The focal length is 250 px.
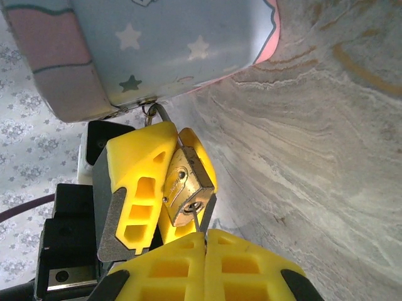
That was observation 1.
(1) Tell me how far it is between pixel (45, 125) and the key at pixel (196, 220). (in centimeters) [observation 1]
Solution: ~66.4 centimeters
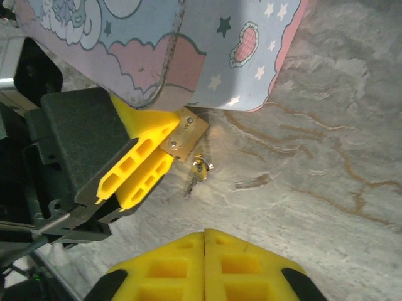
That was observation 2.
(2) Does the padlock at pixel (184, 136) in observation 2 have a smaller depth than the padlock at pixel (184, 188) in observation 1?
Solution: no
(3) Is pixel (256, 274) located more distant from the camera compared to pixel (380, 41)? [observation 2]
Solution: no
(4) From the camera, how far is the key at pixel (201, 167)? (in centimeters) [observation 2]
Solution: ~16.6 centimeters
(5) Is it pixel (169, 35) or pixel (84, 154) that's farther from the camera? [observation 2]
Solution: pixel (84, 154)
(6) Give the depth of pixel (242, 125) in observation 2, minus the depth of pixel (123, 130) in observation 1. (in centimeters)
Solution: -6.3 centimeters
